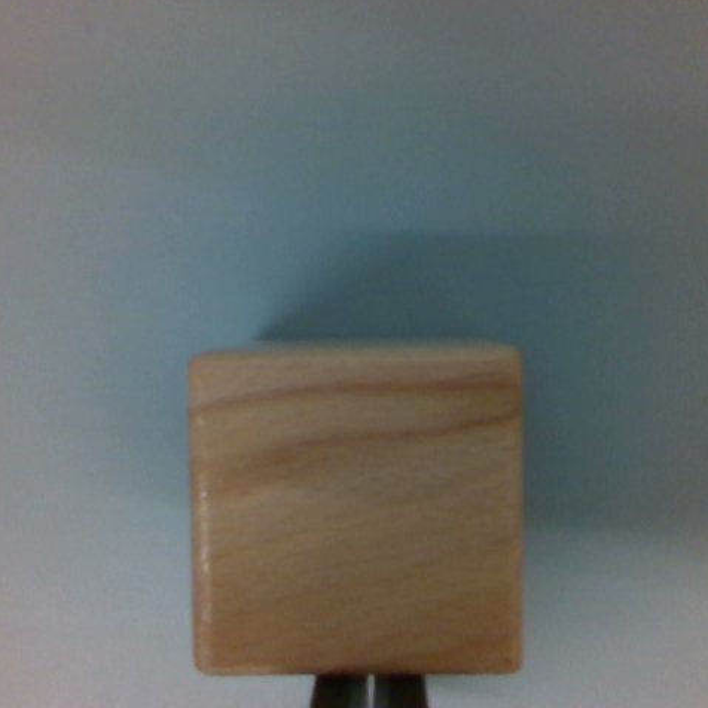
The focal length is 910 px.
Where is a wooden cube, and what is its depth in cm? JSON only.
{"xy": [359, 469], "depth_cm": 11.7}
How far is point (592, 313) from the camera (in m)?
0.159
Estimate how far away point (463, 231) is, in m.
0.159
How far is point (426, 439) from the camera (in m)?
0.117
